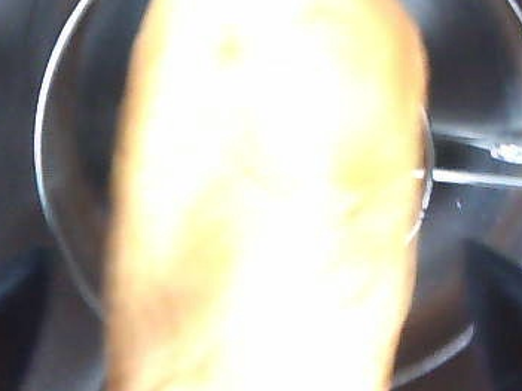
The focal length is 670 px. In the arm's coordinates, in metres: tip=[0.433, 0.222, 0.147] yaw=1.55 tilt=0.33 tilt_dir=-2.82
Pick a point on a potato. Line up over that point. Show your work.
Potato: pixel (266, 198)
Where the gripper would land: (261, 266)
Gap right in the picture ~ 0.004 m
Gap up in the picture ~ 0.018 m
Picture right, in the arm's axes = (cos(yaw), sin(yaw)) = (cos(1.55), sin(1.55)) = (0.021, 1.000)
Picture up, in the arm's axes = (-sin(yaw), cos(yaw)) = (-1.000, 0.021)
Move = gap right * picture right + gap up * picture up = 0.004 * (0.021, 1.000) + 0.018 * (-1.000, 0.021) = (-0.018, 0.004) m
New position = tip + move = (0.433, 0.222) + (-0.018, 0.004) = (0.415, 0.226) m
Length of the move = sqrt((-0.018)**2 + 0.004**2) = 0.018 m
Lined up before the move (within 0.02 m)? 0.018 < 0.02, so yes
